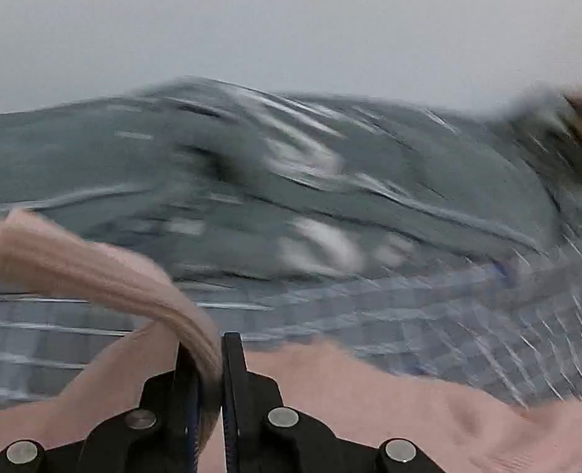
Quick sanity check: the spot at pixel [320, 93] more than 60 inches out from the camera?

no

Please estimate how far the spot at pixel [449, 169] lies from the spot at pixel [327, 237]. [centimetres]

24.1

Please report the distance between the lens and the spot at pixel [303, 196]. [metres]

0.452

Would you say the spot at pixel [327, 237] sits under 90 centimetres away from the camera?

yes

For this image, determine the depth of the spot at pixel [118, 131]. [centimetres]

43.6

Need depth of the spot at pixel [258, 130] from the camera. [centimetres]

51.4

